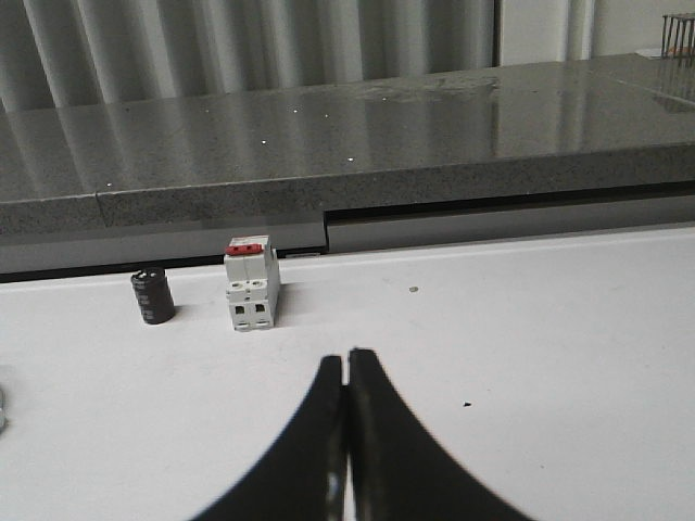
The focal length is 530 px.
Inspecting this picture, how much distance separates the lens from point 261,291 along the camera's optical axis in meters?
0.459

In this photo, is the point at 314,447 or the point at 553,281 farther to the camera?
the point at 553,281

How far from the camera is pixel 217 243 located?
0.589 meters

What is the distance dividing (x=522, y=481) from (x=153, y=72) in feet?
3.367

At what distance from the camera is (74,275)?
0.612 m

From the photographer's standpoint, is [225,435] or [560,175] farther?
[560,175]

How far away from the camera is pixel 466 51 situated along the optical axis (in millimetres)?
1061

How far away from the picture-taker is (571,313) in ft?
1.494

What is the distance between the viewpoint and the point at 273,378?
0.416m

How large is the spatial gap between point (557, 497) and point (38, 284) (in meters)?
0.553

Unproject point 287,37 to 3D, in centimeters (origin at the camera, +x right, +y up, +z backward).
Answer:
(-10.8, 39.9, -102.0)

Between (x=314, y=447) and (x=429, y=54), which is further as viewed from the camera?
(x=429, y=54)

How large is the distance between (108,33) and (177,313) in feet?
2.489

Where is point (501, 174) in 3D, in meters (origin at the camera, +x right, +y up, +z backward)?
(0.158, 0.074, -0.539)

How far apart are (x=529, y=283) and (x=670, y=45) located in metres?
0.785

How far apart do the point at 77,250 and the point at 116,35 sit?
0.623 meters

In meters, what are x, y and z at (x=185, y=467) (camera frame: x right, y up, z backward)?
(-0.102, -0.140, -0.345)

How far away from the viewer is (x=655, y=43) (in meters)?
1.044

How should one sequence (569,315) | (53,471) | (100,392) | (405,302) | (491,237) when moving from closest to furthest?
(53,471) < (100,392) < (569,315) < (405,302) < (491,237)

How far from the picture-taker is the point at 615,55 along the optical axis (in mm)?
1033

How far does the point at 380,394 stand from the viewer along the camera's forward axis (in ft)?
0.303

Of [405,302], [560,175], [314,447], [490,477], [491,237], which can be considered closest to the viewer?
[314,447]

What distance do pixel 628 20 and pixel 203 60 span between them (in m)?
0.823
